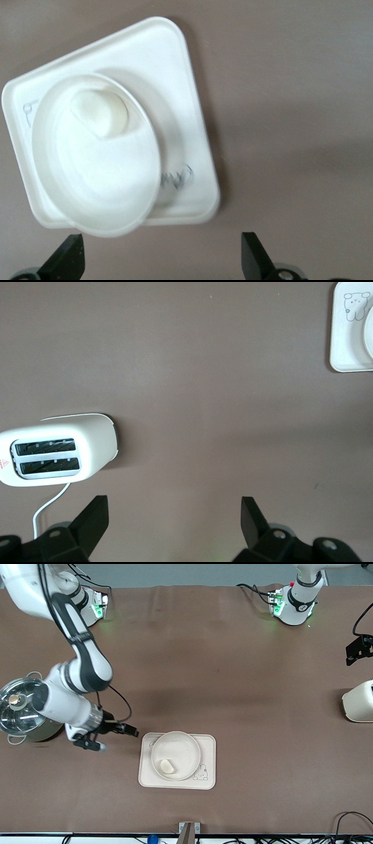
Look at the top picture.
depth check: the bun at <101, 112> beyond the point at <237, 40>?
yes
In this picture, how far from the camera is the plate at <97, 182>? A rough figure will do.
36 centimetres
what is distance between the tray at <173, 64> and the plate at <97, 182>
A rough figure will do.
19 centimetres
